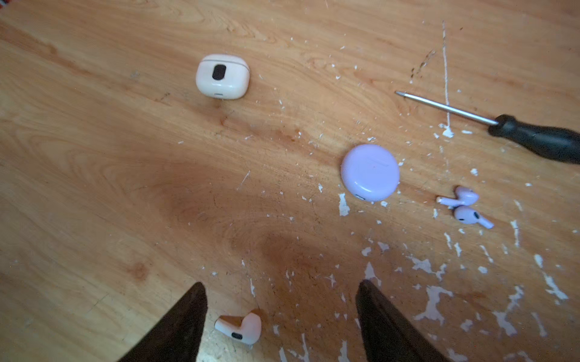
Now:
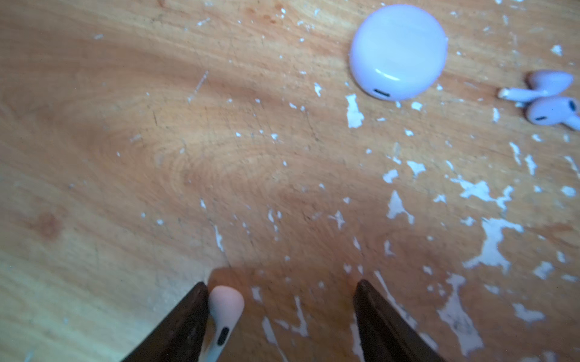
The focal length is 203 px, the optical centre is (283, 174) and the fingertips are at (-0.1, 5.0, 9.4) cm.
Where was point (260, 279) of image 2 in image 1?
[279, 319]
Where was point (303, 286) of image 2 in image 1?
[307, 326]
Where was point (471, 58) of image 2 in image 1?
[419, 174]
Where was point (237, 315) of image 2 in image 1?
[256, 336]
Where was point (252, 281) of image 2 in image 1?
[274, 320]
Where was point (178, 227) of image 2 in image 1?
[226, 278]
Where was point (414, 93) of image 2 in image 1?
[381, 198]
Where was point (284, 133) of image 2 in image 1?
[298, 216]
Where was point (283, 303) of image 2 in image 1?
[293, 337]
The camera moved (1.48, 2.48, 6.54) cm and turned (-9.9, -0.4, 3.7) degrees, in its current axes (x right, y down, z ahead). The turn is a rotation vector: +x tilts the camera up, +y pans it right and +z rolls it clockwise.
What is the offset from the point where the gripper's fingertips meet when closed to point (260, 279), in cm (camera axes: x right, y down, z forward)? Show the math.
Match in image 1: (279, 319)
Lens distortion: small
Corrected for the turn = (279, 319) rotated by (9.9, 0.4, -3.7) degrees = (288, 271)
Disparity in x = 288 - 260 = 28 px
Pixels from centre = 288 - 283 = 5 px
Depth = (focal length × move right - pixels from centre × move ahead) / disparity = (203 × 1.48 - 5 × 6.54) / 28 = (300.44 - 32.7) / 28 = 267.74 / 28 = 9.6 cm
Right of the camera ≈ -1.1 cm
Down from the camera ≈ 4.6 cm
From the fingertips = (right, down, depth) - fingertips = (-1.1, 4.6, 9.6) - (-0.1, 5.0, 9.4) = (-1.0, -0.4, 0.2) cm
Between the fingers? yes
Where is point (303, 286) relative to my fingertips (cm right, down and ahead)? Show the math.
Match in image 1: (307, 326)
Lens distortion: small, but non-square pixels can throw off triangulation
Depth by eye ≈ 10.0 cm
Right of the camera ≈ 1.0 cm
Down from the camera ≈ 5.2 cm
From the fingertips = (right, down, depth) - fingertips = (1.0, 5.2, 10.0) - (-0.1, 5.0, 9.4) = (1.1, 0.2, 0.6) cm
Between the fingers? yes
